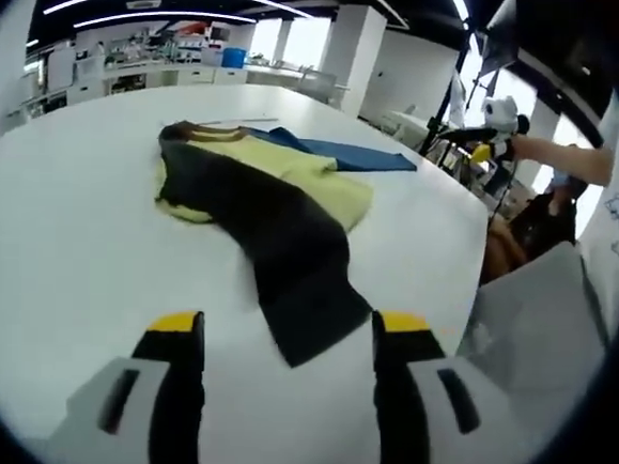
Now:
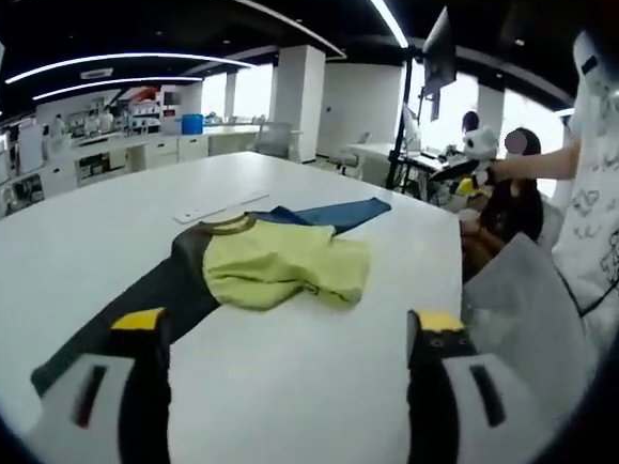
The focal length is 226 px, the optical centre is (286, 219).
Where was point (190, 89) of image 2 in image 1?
[242, 30]
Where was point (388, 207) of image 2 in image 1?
[413, 168]
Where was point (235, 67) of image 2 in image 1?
[291, 15]
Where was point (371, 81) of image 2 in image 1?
[429, 58]
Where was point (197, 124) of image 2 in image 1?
[238, 59]
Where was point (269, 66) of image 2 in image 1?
[327, 20]
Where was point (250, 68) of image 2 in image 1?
[307, 19]
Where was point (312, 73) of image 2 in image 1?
[370, 35]
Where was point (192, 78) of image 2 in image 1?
[245, 19]
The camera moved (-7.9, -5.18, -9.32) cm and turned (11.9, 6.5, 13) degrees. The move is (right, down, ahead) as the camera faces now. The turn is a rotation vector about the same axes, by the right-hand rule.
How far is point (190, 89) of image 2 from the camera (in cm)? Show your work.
In image 1: (242, 30)
Lens distortion: too large to triangulate
Depth by eye ~ 589.6 cm
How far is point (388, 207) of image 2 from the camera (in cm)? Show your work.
In image 1: (413, 168)
Lens distortion: too large to triangulate
Depth by eye ~ 67.7 cm
